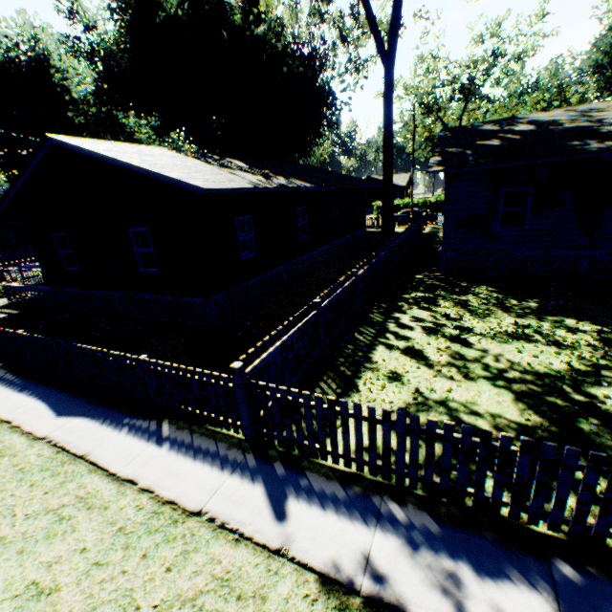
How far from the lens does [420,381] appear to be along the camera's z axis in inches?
264

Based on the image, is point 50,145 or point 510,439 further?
point 50,145

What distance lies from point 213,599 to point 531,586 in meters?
3.26

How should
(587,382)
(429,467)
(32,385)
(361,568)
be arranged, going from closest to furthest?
(361,568)
(429,467)
(587,382)
(32,385)

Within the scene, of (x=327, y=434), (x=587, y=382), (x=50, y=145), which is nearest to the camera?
(x=327, y=434)

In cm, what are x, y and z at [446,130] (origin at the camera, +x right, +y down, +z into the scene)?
(735, -920, 1605)

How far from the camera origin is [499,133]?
13.5 meters

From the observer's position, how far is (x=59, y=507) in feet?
14.5

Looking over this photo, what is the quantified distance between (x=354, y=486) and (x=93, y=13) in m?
42.2

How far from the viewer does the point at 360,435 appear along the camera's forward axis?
170 inches

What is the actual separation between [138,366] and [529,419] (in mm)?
7380

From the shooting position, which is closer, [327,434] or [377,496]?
[377,496]

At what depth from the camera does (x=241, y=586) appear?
10.9 feet

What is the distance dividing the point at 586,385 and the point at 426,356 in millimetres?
3027

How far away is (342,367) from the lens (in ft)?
24.5

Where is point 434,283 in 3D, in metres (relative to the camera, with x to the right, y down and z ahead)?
(5.58, -0.97, 13.27)

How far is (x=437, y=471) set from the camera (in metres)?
4.54

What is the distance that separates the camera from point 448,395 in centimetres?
606

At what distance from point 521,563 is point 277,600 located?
8.60ft

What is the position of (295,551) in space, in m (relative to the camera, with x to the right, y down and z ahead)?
(-0.12, 2.89, 3.60)

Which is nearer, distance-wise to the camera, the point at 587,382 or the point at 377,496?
the point at 377,496

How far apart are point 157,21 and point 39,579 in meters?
30.7

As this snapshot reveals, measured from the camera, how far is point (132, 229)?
10820 millimetres
